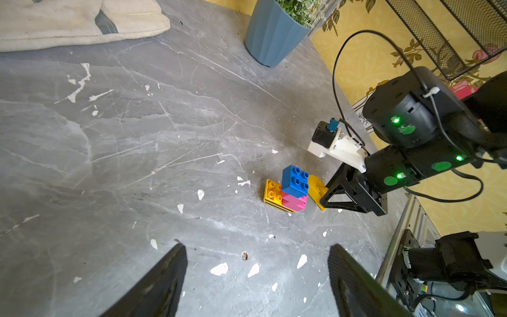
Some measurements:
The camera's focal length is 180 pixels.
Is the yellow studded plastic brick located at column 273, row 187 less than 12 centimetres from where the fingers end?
No

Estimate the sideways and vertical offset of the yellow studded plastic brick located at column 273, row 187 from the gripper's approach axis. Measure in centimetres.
The gripper should go 3.0 centimetres to the right and 8.6 centimetres down.

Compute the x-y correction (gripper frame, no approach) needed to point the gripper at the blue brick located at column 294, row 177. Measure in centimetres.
To center the blue brick located at column 294, row 177 on the tool axis, the gripper moves 5.3 centimetres to the right and 4.5 centimetres down.

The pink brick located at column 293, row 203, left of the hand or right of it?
Right for the pink brick located at column 293, row 203.

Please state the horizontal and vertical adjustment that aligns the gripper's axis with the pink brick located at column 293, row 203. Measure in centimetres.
The in-plane displacement from the gripper axis to the pink brick located at column 293, row 203 amounts to 5.8 centimetres to the right and 9.5 centimetres down.

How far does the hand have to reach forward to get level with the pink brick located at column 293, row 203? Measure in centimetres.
The pink brick located at column 293, row 203 is 14.5 centimetres ahead.

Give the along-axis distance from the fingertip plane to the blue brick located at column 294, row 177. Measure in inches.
About 5.3 inches, forward only.

